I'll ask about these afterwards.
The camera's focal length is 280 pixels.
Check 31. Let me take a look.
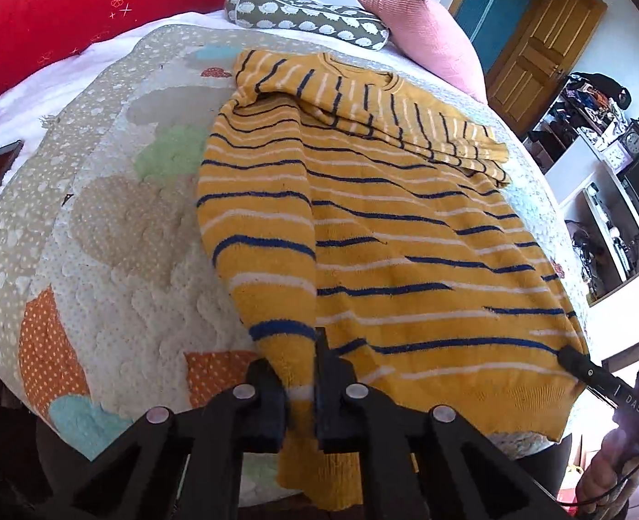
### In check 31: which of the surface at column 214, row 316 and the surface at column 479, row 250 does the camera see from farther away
surface at column 479, row 250

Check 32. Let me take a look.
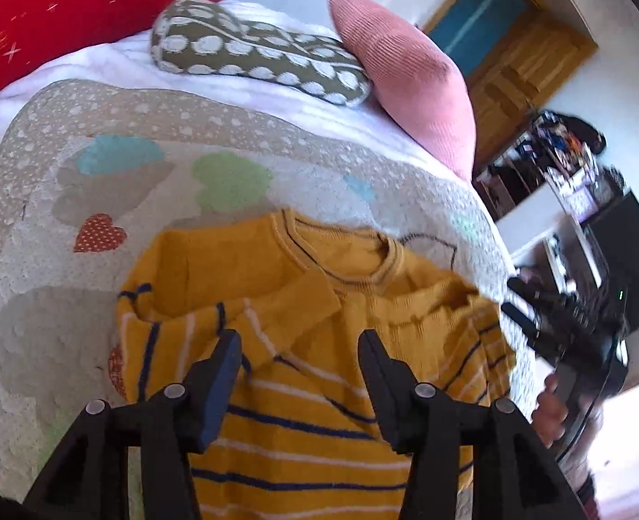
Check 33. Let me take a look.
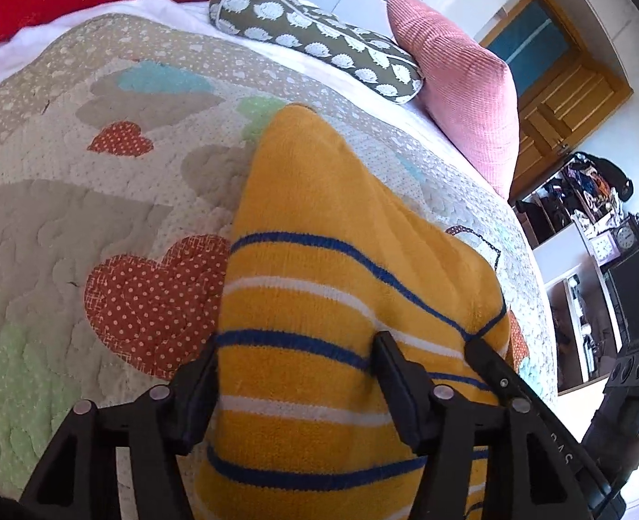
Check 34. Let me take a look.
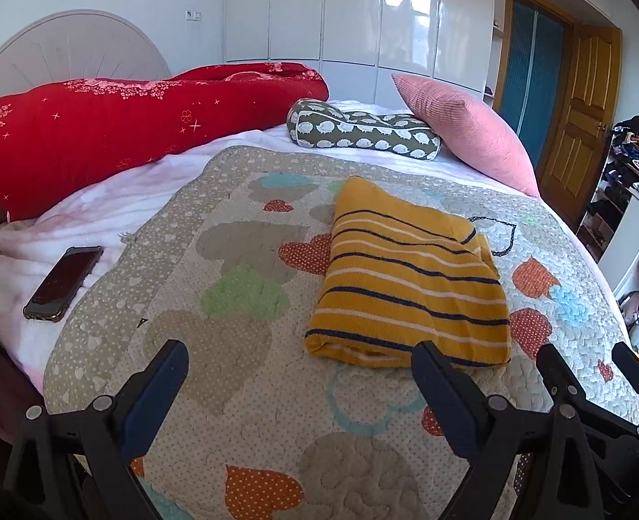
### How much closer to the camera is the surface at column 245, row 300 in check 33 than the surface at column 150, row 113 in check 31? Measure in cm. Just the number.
14.7

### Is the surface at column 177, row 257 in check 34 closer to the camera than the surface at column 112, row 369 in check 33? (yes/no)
No

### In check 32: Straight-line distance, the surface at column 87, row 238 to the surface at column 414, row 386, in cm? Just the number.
24.3

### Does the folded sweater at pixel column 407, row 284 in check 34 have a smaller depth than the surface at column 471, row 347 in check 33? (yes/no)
No

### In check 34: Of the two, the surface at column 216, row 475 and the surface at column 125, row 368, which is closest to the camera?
surface at column 216, row 475

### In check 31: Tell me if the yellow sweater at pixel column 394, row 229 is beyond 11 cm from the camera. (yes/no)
Yes

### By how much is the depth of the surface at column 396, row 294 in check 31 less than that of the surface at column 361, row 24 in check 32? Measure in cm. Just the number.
22.0

